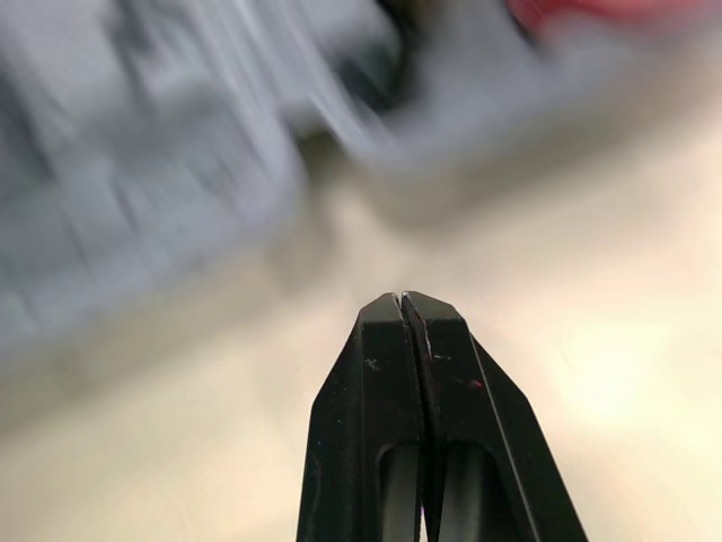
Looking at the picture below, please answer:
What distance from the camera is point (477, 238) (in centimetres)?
10.7

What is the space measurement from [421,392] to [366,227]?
0.164 ft

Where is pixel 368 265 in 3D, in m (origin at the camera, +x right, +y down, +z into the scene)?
(0.001, -0.001, 0.107)

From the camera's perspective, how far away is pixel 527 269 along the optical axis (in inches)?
4.22

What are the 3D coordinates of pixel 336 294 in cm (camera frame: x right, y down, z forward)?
(-0.6, 0.6, 10.7)

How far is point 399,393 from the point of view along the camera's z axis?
2.48 inches

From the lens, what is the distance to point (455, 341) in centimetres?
7.1

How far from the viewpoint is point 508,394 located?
0.212ft

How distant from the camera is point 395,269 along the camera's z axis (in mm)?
108

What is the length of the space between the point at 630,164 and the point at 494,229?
35 mm

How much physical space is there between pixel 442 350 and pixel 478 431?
0.015 metres

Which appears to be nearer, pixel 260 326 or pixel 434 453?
pixel 434 453

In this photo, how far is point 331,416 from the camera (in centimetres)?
6.1

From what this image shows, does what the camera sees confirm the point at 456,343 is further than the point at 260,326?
No

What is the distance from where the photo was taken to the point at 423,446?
0.059 m

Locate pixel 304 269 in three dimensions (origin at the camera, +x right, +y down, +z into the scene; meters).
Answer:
(-0.014, 0.000, 0.106)

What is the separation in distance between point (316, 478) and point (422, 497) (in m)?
0.016

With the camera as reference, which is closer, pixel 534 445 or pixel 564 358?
pixel 534 445

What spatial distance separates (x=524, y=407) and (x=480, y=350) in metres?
0.011

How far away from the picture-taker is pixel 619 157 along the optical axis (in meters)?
0.104
